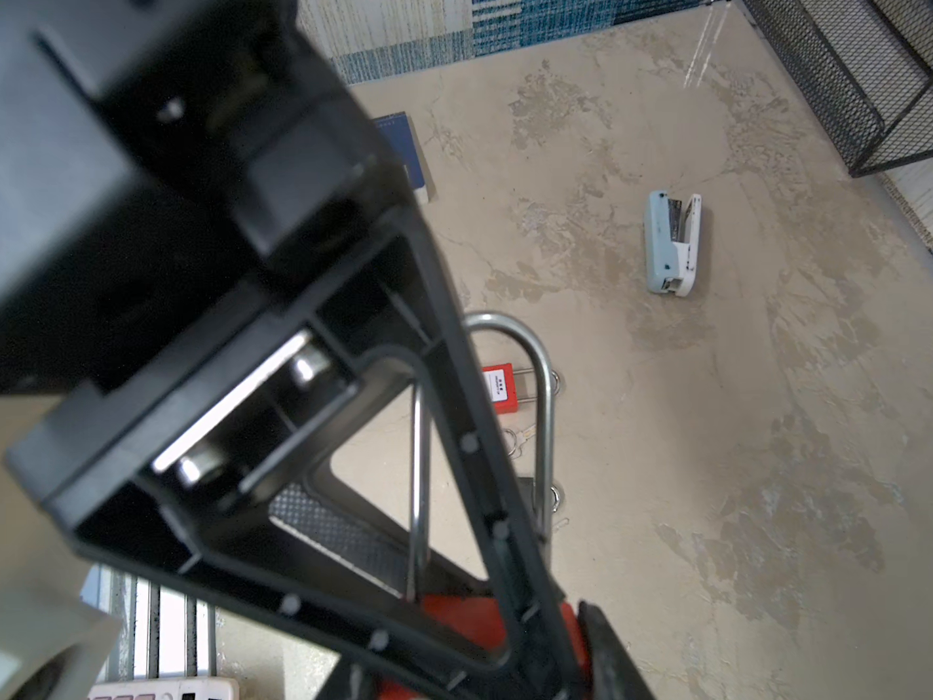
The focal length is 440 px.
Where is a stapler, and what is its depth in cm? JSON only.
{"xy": [673, 219], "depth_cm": 43.5}
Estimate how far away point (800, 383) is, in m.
0.400
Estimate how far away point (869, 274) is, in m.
0.435
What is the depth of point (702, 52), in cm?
55.2
